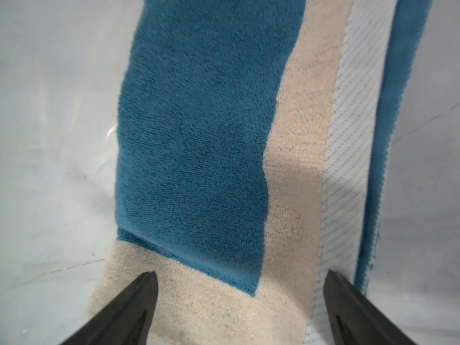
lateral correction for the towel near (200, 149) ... Left
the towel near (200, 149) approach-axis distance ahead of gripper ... 4.8cm
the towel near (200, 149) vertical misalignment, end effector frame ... Up 4.8cm
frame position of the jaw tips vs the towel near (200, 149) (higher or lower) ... Lower
